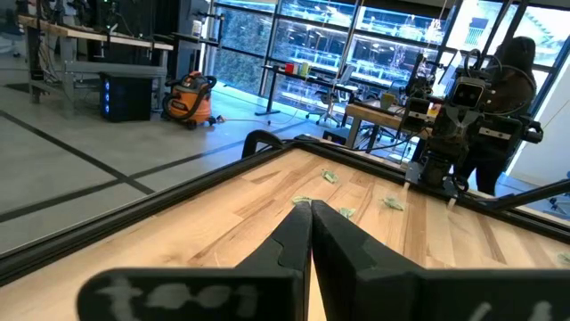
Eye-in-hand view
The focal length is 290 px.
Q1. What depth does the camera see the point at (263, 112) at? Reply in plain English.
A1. Its depth is about 4.41 m.

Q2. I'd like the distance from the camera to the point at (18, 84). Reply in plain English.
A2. 3.37 m, roughly.

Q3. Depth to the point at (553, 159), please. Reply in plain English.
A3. Close to 3.32 m.

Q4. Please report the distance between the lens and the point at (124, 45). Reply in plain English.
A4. About 3.24 m from the camera.

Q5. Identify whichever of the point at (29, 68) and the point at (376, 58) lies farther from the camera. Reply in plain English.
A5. The point at (376, 58) sits farther back.

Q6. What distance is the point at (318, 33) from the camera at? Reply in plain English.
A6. 4.27 m from the camera.

